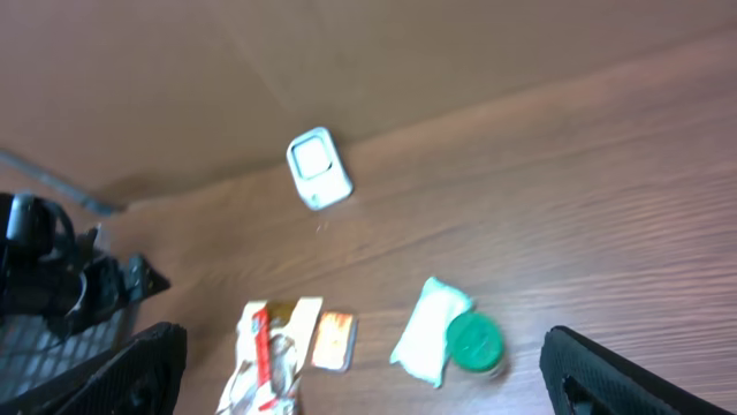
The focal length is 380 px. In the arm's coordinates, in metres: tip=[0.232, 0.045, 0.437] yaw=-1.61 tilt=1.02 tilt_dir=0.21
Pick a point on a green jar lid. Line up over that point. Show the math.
Green jar lid: at (475, 339)
Where the gripper would land: (501, 413)
Gap right in the picture ~ -0.012 m
Gap up in the picture ~ 0.073 m
Picture right, in the arm's axes = (cos(yaw), sin(yaw)) = (cos(-1.61), sin(-1.61)) = (-0.039, -0.999)
Picture up, in the arm's axes = (-sin(yaw), cos(yaw)) = (0.999, -0.039)
Move = gap right * picture right + gap up * picture up = -0.012 * (-0.039, -0.999) + 0.073 * (0.999, -0.039) = (0.073, 0.009) m
New position = tip + move = (0.232, 0.045) + (0.073, 0.009) = (0.305, 0.054) m
Distance to move = sqrt(0.073**2 + 0.009**2) = 0.074 m
Already lined up (within 0.02 m)? 0.074 >= 0.02, so no
